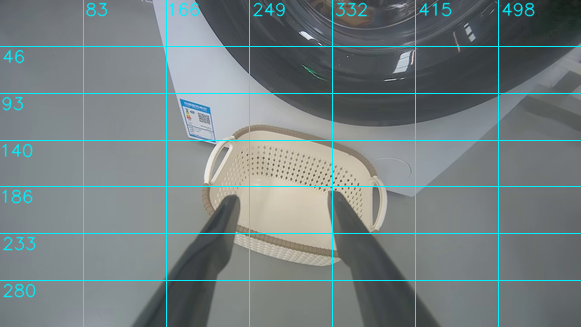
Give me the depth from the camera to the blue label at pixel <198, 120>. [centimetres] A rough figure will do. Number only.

48

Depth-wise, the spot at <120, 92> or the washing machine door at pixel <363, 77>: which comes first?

washing machine door at pixel <363, 77>

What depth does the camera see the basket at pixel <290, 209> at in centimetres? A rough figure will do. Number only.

47

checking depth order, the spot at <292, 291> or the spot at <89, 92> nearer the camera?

spot at <292, 291>

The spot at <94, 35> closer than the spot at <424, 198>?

No

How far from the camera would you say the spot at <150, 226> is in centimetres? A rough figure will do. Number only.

40

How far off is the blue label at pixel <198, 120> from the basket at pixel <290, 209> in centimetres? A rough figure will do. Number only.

28

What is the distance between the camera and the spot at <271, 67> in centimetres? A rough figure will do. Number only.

32

